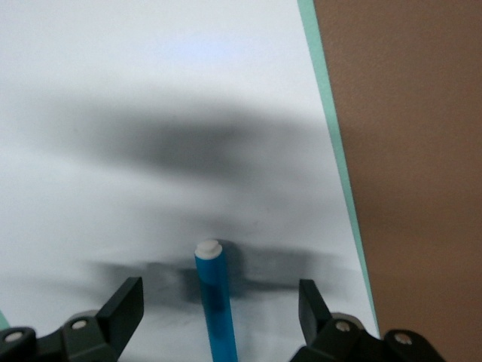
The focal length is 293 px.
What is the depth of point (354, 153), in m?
0.162
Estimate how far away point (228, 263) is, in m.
0.172
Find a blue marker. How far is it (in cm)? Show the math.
Location: (215, 302)
Endpoints: (202, 303), (229, 300)
Size in the image = sqrt((229 - 202)^2 + (303 - 300)^2) = 27 px
Real size ≈ 1.6 cm
Depth = focal length * real size / size in the image = 293 * 1.6 / 27 = 17.4 cm
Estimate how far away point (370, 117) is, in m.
0.158
